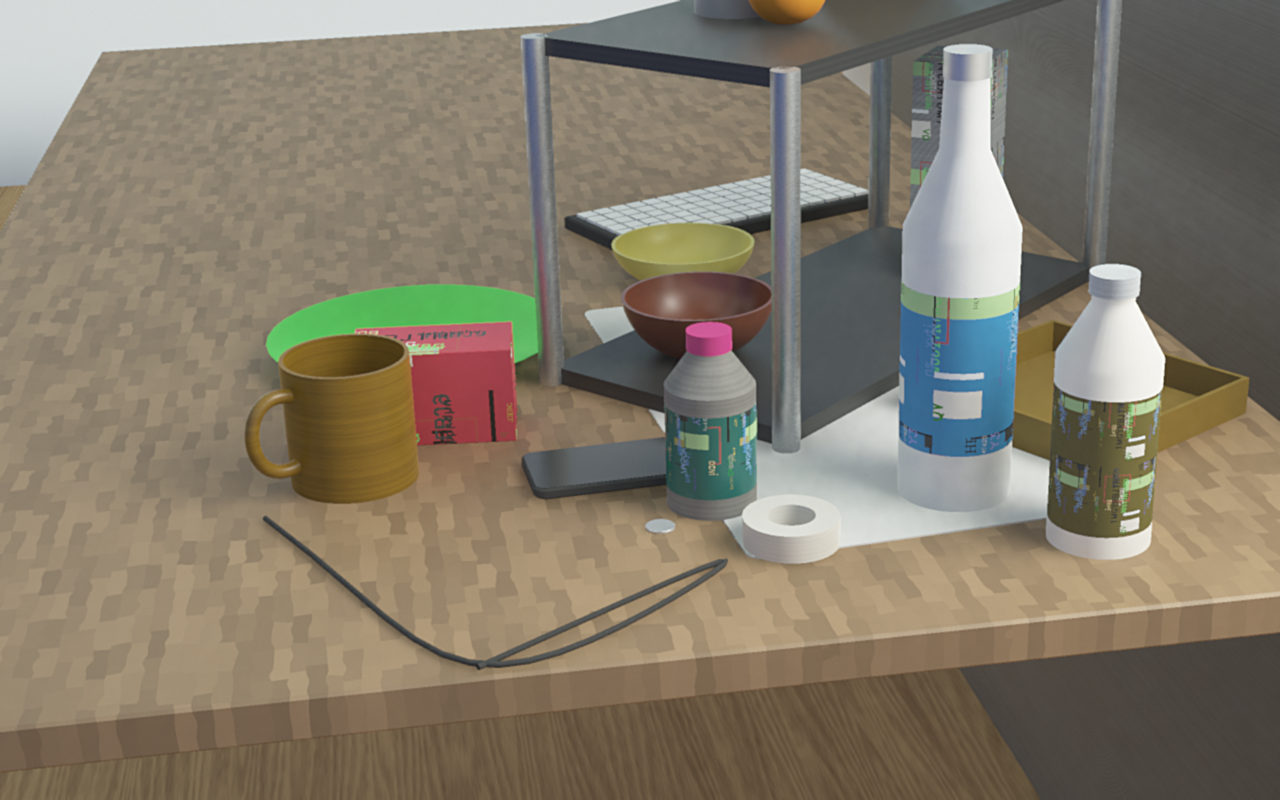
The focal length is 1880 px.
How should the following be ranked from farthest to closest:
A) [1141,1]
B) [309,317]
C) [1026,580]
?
[1141,1]
[309,317]
[1026,580]

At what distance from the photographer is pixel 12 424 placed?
57.03 inches

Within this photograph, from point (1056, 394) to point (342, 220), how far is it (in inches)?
38.63

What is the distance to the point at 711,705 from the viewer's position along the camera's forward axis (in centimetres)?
280.5

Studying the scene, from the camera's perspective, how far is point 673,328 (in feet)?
4.749

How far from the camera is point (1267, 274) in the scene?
1772 mm

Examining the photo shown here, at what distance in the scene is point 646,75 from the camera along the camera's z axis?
2.564 metres

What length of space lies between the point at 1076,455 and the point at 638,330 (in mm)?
425

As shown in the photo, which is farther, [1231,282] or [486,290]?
[1231,282]

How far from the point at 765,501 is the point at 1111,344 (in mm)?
244

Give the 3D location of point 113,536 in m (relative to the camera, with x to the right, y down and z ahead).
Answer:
(-0.353, 0.091, 1.256)

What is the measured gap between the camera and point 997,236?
3.877ft

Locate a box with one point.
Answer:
(460,381)

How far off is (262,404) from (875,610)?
436 mm

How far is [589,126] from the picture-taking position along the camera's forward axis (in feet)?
7.541

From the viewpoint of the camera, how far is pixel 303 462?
1.292 meters

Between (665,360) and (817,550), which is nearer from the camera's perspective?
(817,550)

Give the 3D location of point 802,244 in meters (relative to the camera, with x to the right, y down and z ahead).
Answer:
(0.158, -0.151, 1.819)
